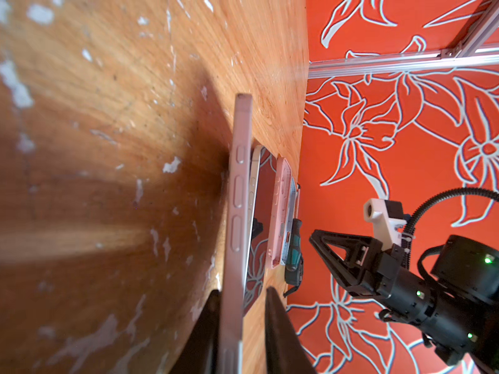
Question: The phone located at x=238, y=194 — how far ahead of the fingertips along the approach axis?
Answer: approx. 10 mm

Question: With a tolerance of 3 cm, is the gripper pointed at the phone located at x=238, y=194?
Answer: no

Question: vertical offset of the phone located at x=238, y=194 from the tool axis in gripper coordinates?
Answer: 46 mm up

